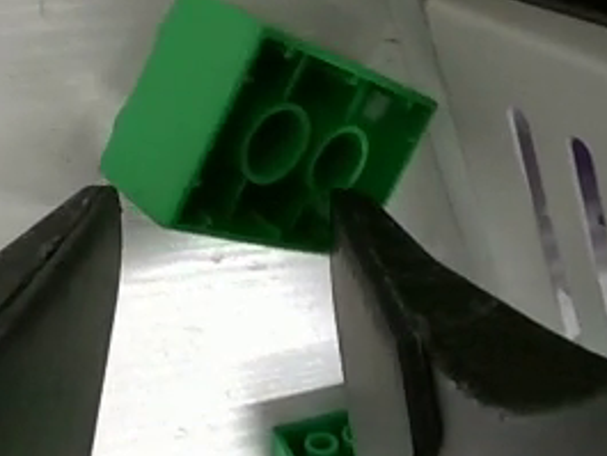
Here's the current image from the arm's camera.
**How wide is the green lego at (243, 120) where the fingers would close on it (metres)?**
My estimate is 0.045 m.

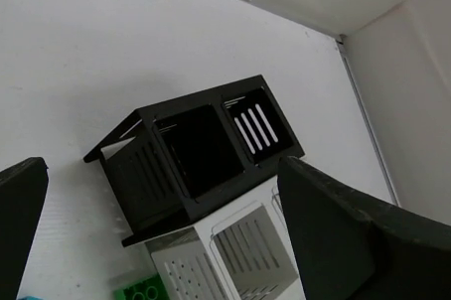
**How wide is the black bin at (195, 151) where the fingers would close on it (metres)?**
My estimate is 0.107 m.

